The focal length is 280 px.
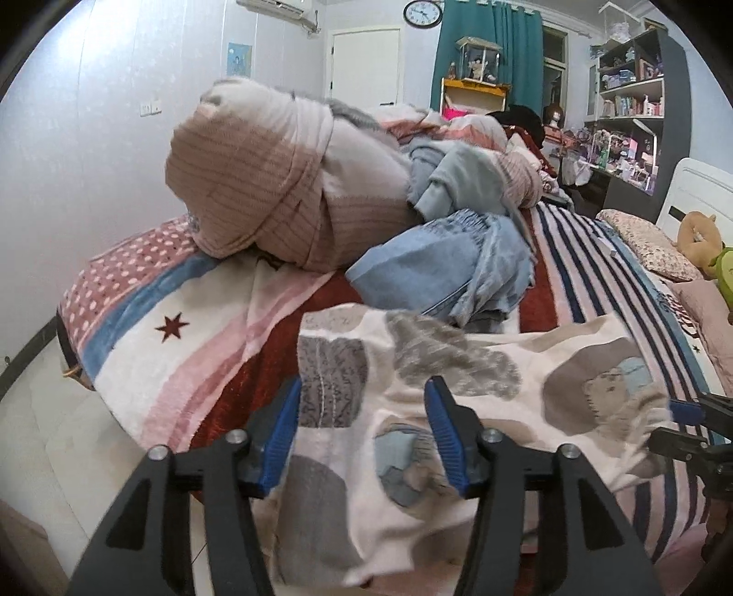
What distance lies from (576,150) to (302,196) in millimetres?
2877

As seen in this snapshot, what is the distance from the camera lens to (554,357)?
0.188 metres

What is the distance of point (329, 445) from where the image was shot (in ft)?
0.420

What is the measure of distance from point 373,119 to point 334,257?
248 mm

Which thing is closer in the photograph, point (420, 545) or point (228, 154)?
point (420, 545)

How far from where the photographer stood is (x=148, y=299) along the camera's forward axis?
34.1 cm

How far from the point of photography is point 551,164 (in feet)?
6.764

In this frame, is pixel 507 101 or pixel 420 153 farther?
pixel 507 101

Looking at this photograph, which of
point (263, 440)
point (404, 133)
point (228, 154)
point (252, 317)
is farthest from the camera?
point (404, 133)

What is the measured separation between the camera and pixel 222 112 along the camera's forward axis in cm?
23.0

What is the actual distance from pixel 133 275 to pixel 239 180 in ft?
1.024

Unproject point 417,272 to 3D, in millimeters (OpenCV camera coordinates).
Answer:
(52, -36, 271)

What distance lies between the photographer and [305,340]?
166mm

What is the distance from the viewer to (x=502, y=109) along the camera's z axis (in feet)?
6.291

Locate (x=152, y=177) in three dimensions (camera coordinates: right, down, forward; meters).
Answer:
(-1.387, -0.862, 1.307)

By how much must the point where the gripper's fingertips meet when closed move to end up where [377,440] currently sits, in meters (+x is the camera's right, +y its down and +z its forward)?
(0.007, 0.036, 0.009)

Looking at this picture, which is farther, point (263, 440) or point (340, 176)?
point (340, 176)

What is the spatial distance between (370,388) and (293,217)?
267mm

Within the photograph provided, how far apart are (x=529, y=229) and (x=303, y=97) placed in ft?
2.316

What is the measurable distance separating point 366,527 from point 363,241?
1.164 feet

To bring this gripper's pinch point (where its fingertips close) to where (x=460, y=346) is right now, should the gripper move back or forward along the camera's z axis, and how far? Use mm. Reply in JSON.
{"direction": "forward", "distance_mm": 58}

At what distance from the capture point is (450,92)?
2034 millimetres

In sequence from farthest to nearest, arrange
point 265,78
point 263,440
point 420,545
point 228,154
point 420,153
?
point 265,78 > point 420,153 > point 228,154 > point 420,545 > point 263,440

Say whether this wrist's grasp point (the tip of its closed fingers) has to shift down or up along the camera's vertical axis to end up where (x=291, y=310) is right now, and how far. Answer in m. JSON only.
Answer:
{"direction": "up", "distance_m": 0.033}

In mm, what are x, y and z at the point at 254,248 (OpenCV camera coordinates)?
(-191, -105, 455)

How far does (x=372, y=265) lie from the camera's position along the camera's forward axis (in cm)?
27.5

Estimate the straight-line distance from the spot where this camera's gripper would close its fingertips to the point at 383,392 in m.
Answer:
0.039
